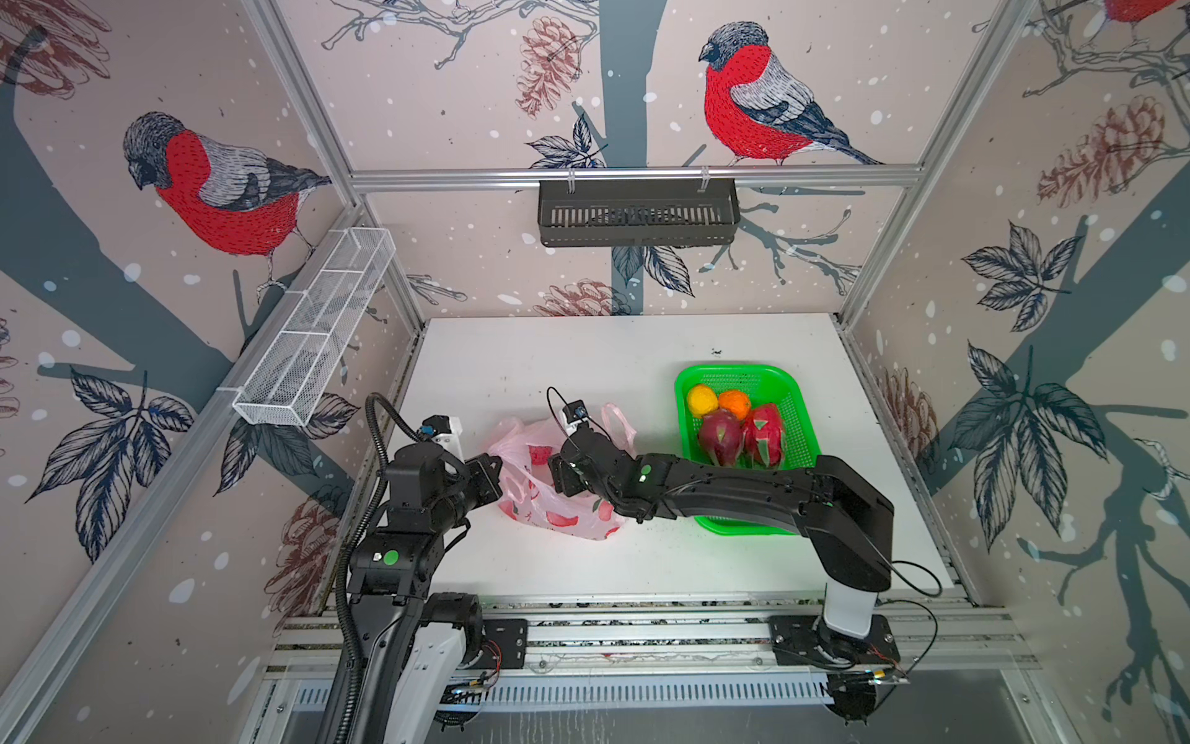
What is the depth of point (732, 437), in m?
0.915
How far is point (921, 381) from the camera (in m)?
0.994
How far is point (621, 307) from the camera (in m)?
1.271
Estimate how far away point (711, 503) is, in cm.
55.1
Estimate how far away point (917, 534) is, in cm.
88.0
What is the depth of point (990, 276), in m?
0.789
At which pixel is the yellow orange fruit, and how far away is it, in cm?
(702, 401), 99.0 cm
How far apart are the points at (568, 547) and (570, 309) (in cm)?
65.3
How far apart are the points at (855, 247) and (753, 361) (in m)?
0.375
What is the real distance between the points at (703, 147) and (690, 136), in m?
0.039
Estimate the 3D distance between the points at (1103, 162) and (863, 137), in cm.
40.1
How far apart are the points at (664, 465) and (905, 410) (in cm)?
74.8
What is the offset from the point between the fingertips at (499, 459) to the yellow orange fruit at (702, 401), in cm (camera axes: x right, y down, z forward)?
38.7, -7.3, 24.3
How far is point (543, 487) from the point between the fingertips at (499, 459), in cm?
8.6
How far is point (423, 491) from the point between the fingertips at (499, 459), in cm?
22.0
